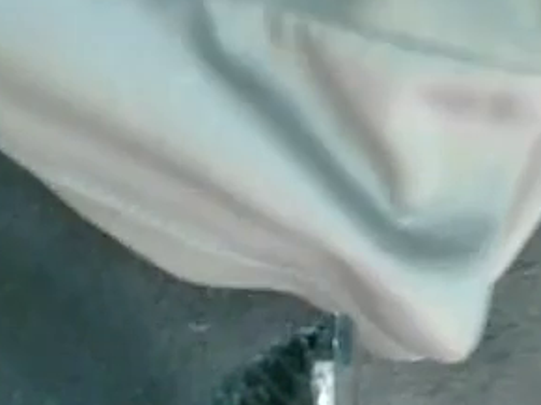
[request] Please report the distance between the lens and the point at [66, 226]. Measure in centimetres. Tell me briefly.
[reply] It's 21.3 cm away.
[request] Estimate, in the real 3D scene, the distance from the point at [23, 200] to the point at [510, 314]. Measure in centimetres. Tell me briefly.
[reply] About 12.1 cm.
[request] Does the point at [23, 200] fall at a range of less than 9 cm from the camera?
[reply] no
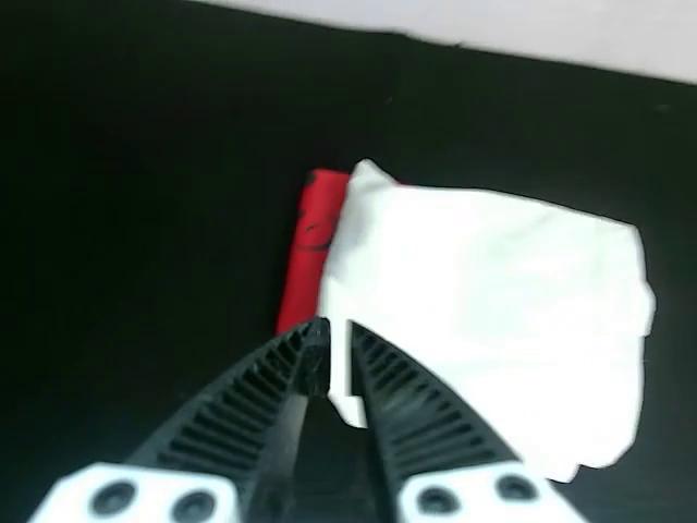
[request] Please report the distance between the lens and the folded red shirt at [310, 255]. Measure in centimetres. Tell me briefly.
[reply] It's 27.7 cm away.
[request] Estimate, in the real 3D scene, the distance from the folded red shirt at [310, 255] to the point at [26, 53]. Measure in centimetres. Tell me briefly.
[reply] About 21.6 cm.
[request] Does the point at [276, 131] fall at a range of less than 60 cm from the camera?
[reply] yes
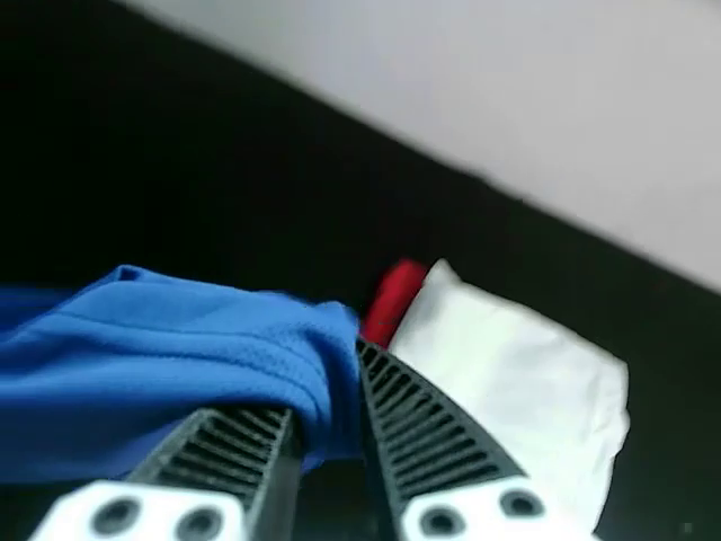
[request] Please report the distance between the lens and the point at [516, 290]. Measure in centimetres. Tell me briefly.
[reply] It's 42.4 cm away.
[request] Estimate, in the real 3D scene, the distance from the red cloth at [395, 300] to the white folded cloth at [507, 384]. Measure in centimetres. Tell me briefly.
[reply] About 9.7 cm.
[request] Does the pale wall at [507, 102] fall at a range of less than 30 cm from the camera?
[reply] no
